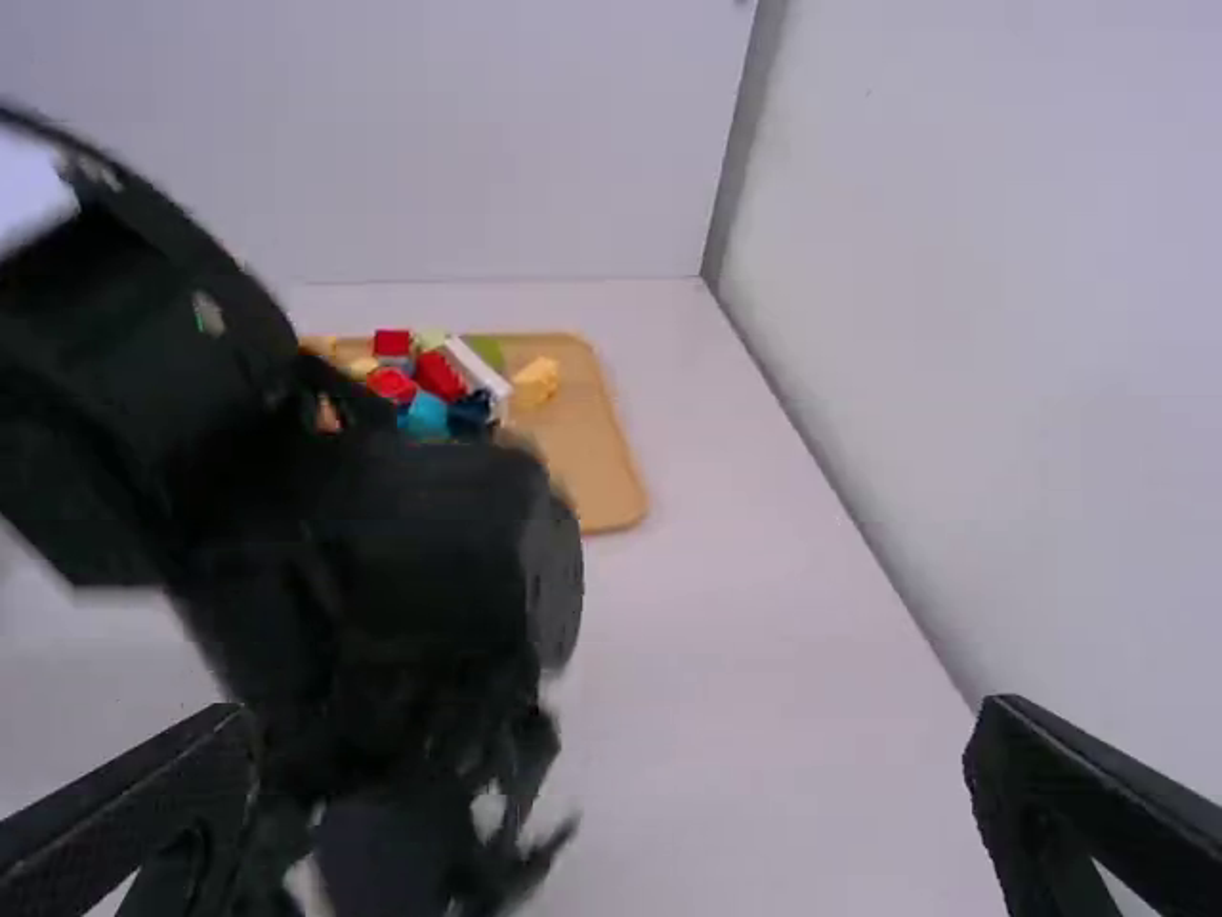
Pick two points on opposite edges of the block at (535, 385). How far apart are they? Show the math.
True size ≈ 4.4 cm
Opposite edges: (535, 360), (535, 407)
Size in pixels = 407 − 360 = 47 px
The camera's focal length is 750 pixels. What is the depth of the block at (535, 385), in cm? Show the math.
Distance = focal length × true size ÷ size in pixels = 750 × 4.4 ÷ 47 = 70.2 cm
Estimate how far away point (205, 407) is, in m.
0.182
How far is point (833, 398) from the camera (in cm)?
71.1
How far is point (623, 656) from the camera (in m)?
0.517
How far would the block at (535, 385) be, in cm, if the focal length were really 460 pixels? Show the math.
Distance = focal length × true size ÷ size in pixels = 460 × 4.4 ÷ 47 = 43.1 cm
